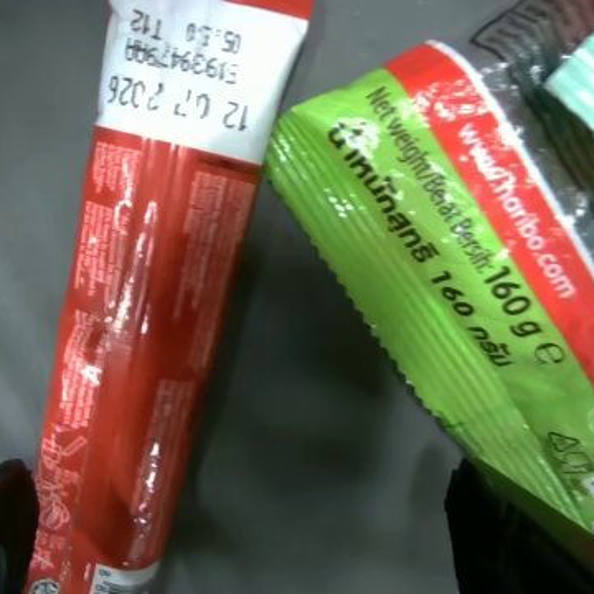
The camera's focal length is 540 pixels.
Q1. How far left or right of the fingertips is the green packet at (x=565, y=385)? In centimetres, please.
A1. 5.5 cm right

